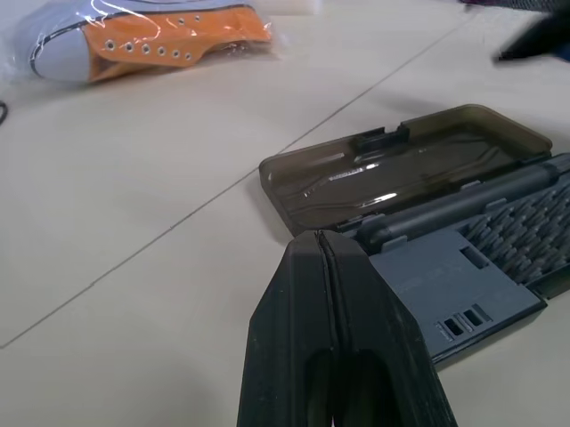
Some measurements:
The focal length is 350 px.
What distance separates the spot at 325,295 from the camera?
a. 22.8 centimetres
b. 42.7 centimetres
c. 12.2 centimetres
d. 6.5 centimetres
d
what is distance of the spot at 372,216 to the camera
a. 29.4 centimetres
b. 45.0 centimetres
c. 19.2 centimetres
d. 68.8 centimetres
c
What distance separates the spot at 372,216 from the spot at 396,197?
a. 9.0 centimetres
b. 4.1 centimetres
b
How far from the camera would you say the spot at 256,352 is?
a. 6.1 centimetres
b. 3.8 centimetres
a
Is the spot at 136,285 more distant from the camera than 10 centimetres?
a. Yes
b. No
a
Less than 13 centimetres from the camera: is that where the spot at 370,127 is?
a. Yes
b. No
b
